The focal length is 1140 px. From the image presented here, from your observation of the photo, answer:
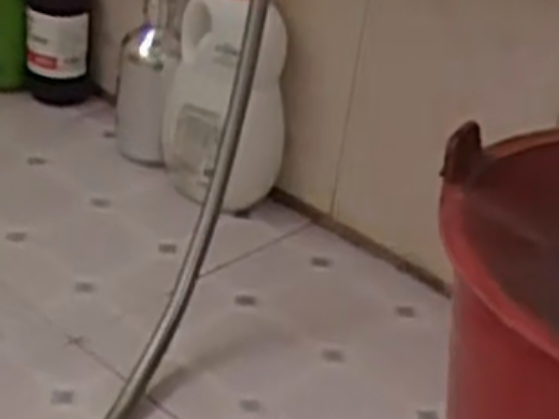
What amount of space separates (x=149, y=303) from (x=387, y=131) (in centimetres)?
28.6

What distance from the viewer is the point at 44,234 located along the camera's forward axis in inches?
40.32

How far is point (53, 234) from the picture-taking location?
102.6 cm

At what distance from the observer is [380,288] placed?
3.394 ft

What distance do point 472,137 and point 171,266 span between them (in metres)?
0.390

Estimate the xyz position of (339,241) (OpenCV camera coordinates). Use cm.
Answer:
(5.6, 3.1, 107.7)

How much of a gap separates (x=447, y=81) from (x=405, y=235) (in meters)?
0.205

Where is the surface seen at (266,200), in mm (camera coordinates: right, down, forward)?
(-13, -8, 1120)

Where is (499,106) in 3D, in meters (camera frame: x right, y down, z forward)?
(0.194, -0.091, 1.020)

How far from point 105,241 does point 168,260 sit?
61mm

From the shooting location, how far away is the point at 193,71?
102.2 cm

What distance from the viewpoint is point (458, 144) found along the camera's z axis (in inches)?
28.04

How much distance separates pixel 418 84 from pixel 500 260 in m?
0.227

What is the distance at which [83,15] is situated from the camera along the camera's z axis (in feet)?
3.855

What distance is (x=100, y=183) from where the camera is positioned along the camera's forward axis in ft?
3.674

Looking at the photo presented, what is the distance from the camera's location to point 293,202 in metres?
1.118

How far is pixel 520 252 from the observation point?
2.835 feet

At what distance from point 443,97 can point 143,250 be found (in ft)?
1.000
